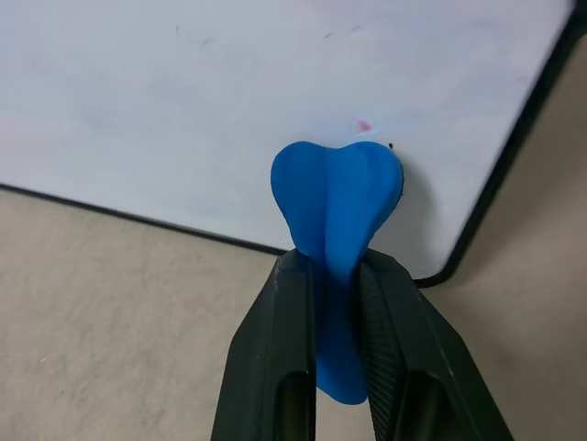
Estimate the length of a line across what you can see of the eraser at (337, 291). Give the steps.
True span ≈ 6.7 cm
Endpoints: (337, 148), (337, 400)
Apparent span = 400 − 148 = 252 px
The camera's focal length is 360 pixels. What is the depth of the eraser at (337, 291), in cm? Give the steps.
Distance from the camera = focal length × true span / apparent span = 360 × 6.7 / 252 = 9.6 cm
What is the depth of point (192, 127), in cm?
11.5
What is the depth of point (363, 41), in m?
0.09
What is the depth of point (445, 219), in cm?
10.8
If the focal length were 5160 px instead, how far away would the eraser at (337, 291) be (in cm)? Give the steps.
Distance from the camera = focal length × true span / apparent span = 5160 × 6.7 / 252 = 137.2 cm
